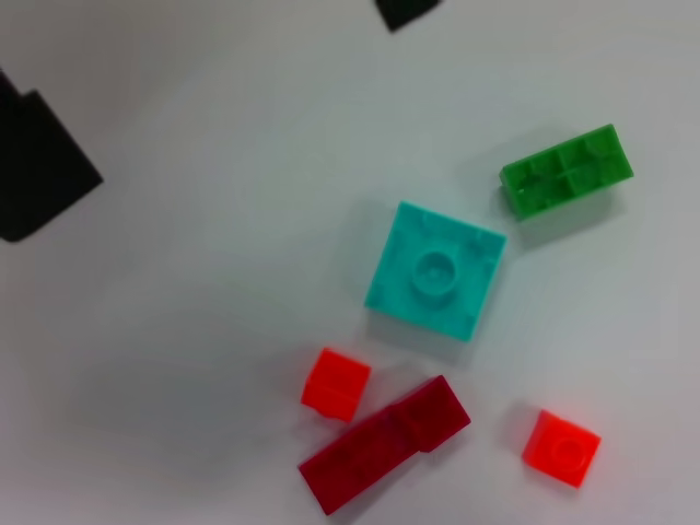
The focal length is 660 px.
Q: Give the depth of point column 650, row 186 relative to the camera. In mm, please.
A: Around 194 mm
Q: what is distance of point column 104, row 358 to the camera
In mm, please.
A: Around 204 mm
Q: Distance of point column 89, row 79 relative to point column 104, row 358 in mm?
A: Around 86 mm
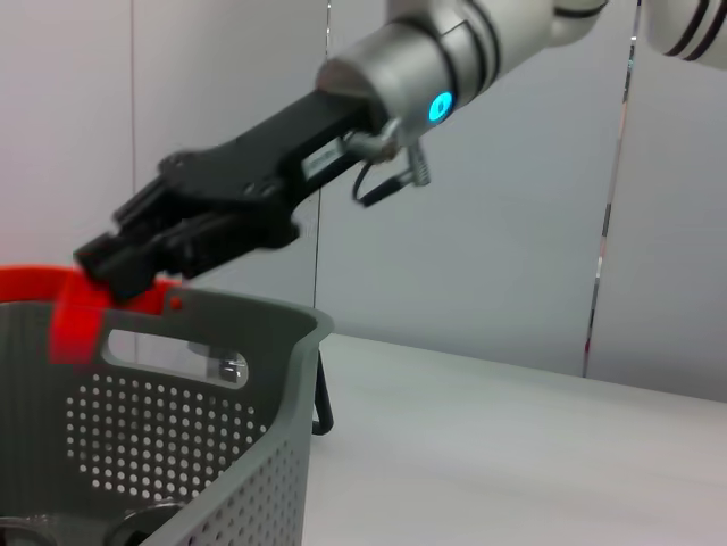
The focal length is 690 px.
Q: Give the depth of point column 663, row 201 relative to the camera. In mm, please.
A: Around 861 mm
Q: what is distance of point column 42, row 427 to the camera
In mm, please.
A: Around 488 mm
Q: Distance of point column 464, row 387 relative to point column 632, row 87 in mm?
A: Around 416 mm
